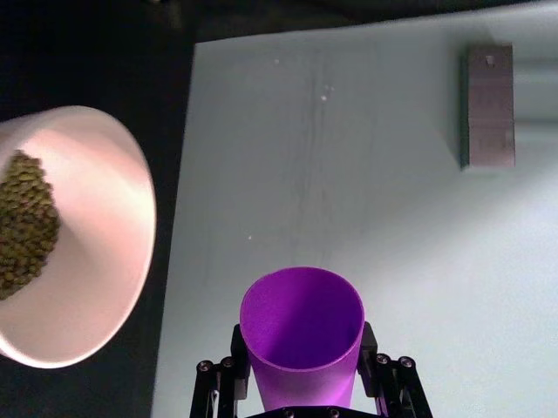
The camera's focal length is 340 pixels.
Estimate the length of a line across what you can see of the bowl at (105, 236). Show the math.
True size ≈ 12.9 cm
Edge pixels: (78, 106), (78, 360)
Size in the image = 360 - 106 = 254 px
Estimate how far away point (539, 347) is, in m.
0.643
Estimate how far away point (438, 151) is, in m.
0.718
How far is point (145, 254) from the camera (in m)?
0.245
